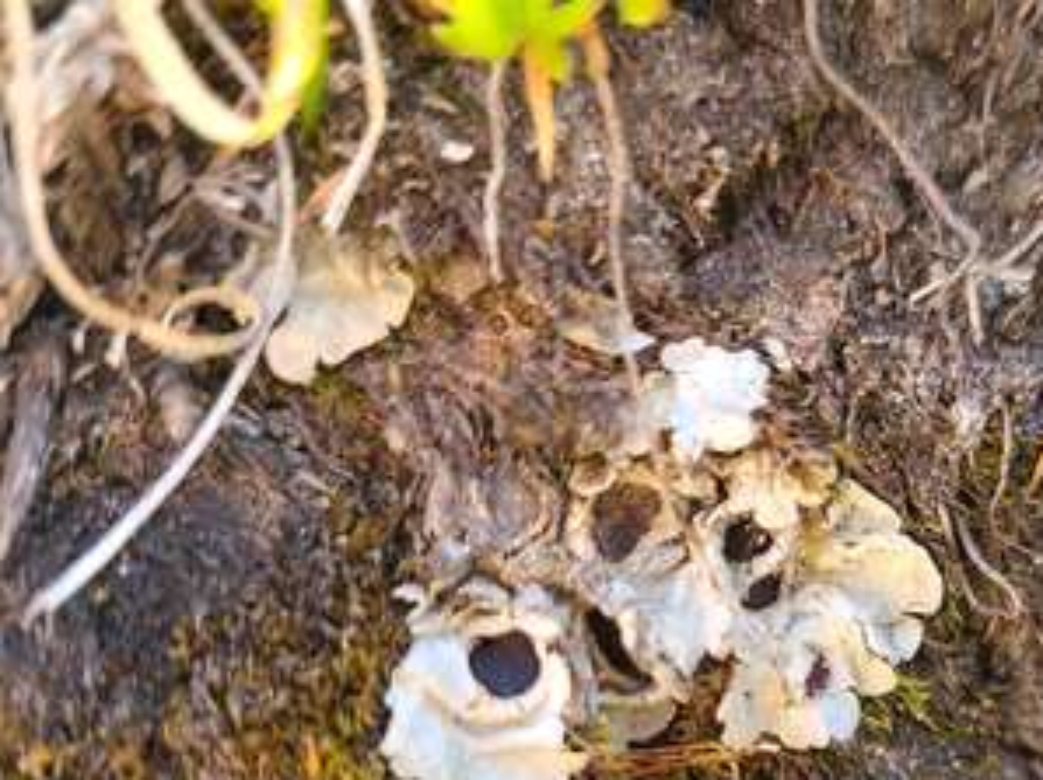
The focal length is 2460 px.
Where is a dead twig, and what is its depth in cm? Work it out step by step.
Pixel: (614, 190)
Endpoints: (596, 29), (635, 393)
Size in pixels = √((635 - 596)² + (393 - 29)²) = 366 px
Physical size ≈ 2.4 cm
Depth = focal length × physical size / size in pixels = 2460 × 2.4 / 366 = 16.1 cm
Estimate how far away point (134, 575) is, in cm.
16.1
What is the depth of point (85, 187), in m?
0.157
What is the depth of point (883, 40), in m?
0.170
